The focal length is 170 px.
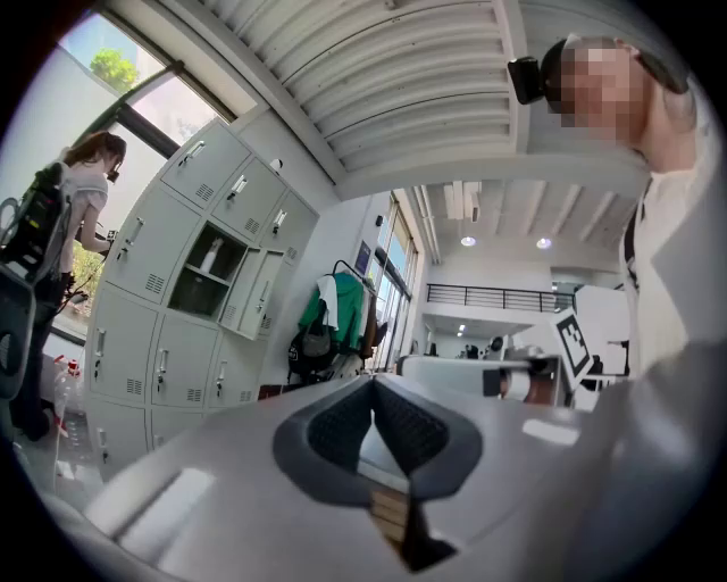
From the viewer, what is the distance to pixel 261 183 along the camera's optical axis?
2.496 ft

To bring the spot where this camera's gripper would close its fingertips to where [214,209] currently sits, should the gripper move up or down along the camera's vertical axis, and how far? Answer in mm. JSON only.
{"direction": "up", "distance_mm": 427}

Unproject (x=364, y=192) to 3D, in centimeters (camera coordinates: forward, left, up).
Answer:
(176.7, 1.3, 110.7)

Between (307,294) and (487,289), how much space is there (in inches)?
168.65

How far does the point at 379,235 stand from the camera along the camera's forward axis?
2973mm

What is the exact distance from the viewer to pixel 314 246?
5.464 feet

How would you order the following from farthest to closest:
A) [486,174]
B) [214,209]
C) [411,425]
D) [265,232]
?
1. [486,174]
2. [265,232]
3. [214,209]
4. [411,425]

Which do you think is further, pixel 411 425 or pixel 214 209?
pixel 214 209

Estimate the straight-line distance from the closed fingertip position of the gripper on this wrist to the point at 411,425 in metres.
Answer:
0.04

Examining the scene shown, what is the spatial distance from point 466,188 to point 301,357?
448.0 centimetres

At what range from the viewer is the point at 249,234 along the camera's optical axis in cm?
76.2

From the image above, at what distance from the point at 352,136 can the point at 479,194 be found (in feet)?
11.21

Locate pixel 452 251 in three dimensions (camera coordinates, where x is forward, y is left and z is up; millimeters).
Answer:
(4469, -2464, 1116)

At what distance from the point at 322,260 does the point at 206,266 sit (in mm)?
1170

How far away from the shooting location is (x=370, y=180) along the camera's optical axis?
1584mm

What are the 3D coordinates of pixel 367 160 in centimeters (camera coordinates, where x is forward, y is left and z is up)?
(156.9, -2.4, 139.1)

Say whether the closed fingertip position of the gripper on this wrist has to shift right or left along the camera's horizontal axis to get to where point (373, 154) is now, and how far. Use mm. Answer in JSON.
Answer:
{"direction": "right", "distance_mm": 73}

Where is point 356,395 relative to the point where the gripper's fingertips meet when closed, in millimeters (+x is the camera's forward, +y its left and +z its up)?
(-21, 13, -6)

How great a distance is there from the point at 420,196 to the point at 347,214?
2403mm

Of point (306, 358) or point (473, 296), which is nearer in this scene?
point (306, 358)

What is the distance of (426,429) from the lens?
60 mm

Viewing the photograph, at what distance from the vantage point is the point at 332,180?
1750mm

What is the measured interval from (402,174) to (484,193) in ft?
10.37

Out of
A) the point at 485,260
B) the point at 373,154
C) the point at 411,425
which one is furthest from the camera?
the point at 485,260

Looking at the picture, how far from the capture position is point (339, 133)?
4.316 ft

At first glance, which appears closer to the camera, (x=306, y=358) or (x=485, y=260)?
(x=306, y=358)

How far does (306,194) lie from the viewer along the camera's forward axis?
149.9 centimetres
